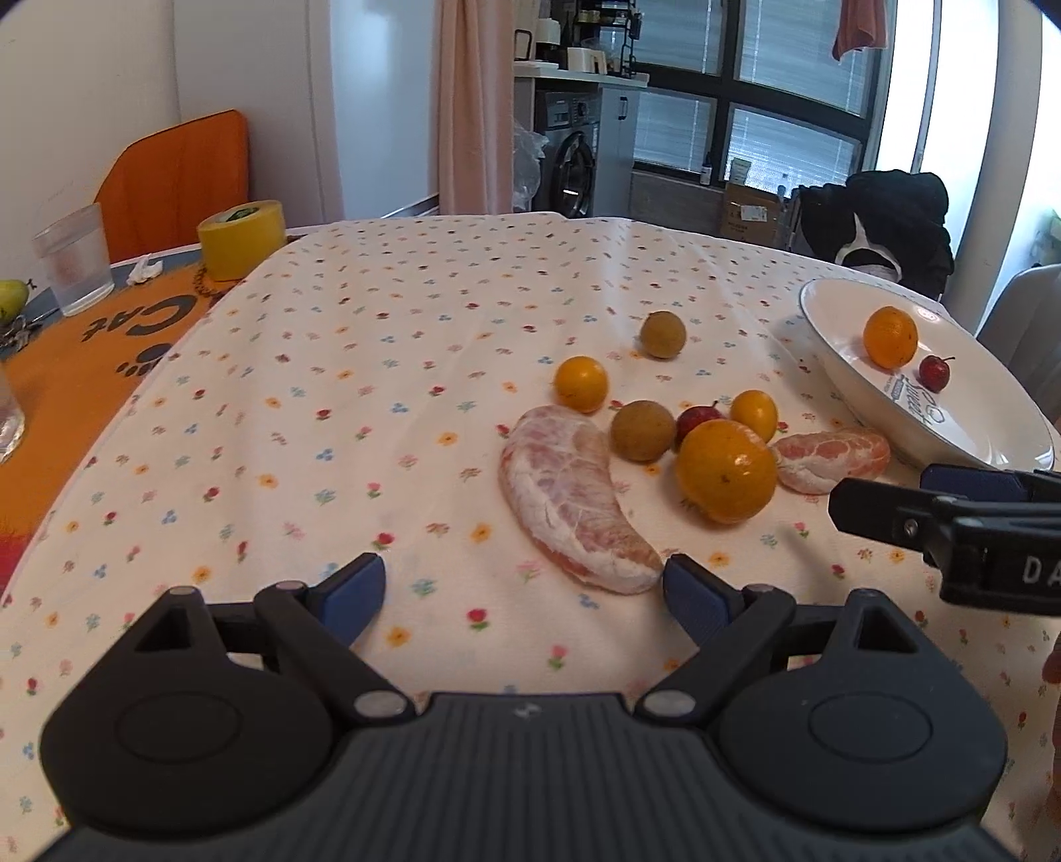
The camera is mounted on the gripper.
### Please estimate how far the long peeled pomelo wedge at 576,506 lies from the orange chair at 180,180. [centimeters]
They're about 105.5 cm apart.

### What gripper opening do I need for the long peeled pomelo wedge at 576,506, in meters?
Around 0.036 m across.

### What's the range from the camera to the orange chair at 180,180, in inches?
Looks like 27.8 in.

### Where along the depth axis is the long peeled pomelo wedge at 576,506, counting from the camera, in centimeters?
Approximately 16.4 cm.

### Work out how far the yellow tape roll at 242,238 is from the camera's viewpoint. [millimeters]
Depth: 333 mm.

